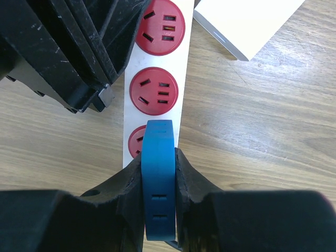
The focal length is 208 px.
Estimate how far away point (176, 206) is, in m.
0.108
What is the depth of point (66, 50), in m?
0.079
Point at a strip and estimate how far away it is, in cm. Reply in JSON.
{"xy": [181, 73], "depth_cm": 15.1}
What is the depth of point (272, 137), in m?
0.196
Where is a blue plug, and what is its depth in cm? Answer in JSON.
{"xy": [158, 182], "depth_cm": 10.3}
